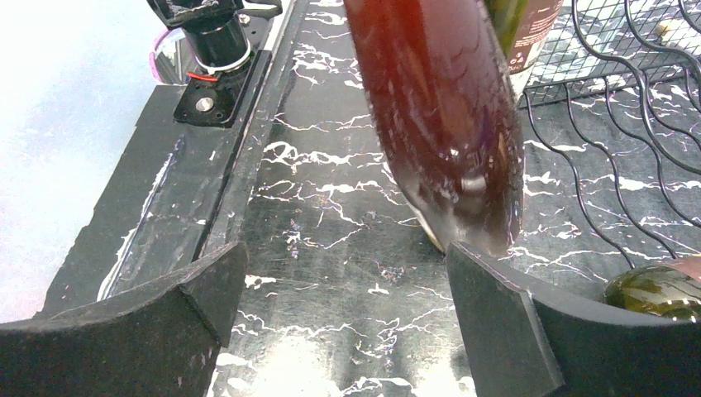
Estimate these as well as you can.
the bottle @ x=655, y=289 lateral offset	Right by 18.1 cm.
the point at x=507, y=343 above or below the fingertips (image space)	Below.
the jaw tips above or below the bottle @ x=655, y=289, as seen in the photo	Above.
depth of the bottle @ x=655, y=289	20.9 cm.
